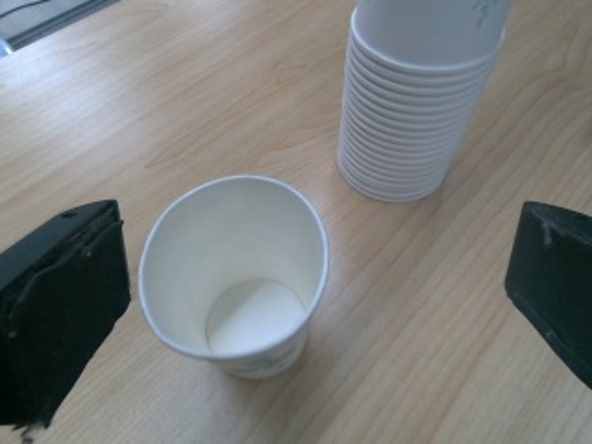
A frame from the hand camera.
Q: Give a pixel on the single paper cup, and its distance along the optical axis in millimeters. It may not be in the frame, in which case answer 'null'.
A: (234, 278), 224 millimeters
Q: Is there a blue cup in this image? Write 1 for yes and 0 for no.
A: 0
